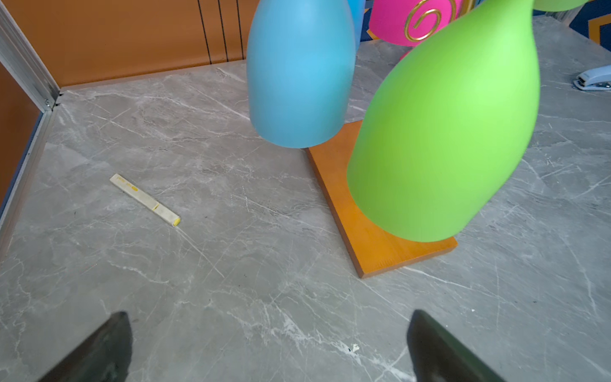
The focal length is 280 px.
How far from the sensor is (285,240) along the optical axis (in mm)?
368

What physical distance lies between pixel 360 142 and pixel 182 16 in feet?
1.681

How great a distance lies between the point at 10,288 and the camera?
1.004ft

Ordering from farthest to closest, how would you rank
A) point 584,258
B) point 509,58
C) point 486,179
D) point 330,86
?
1. point 584,258
2. point 330,86
3. point 486,179
4. point 509,58

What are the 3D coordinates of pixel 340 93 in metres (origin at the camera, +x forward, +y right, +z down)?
(0.196, 0.023, -0.064)

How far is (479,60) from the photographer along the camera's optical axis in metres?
0.117

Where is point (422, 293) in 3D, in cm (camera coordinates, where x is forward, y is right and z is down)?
(35.0, 12.8, 10.6)

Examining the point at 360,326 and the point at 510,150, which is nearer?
the point at 510,150

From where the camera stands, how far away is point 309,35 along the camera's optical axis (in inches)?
6.29

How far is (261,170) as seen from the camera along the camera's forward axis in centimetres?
42.3

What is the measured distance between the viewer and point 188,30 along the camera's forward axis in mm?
523

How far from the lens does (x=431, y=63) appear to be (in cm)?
12.7

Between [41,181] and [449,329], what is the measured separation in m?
0.568

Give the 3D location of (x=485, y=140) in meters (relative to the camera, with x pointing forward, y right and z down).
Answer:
(0.129, 0.075, -0.020)

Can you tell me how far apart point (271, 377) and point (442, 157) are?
261mm

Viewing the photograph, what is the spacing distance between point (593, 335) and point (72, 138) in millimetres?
724

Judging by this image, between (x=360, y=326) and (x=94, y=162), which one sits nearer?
(x=360, y=326)

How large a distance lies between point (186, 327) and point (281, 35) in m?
0.291

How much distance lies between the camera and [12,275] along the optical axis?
313mm

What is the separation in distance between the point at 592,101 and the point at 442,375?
68.0 centimetres

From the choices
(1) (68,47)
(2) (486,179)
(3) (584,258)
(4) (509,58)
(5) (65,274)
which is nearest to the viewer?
(4) (509,58)

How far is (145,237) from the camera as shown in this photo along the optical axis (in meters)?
0.354

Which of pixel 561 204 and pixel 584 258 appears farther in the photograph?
pixel 561 204
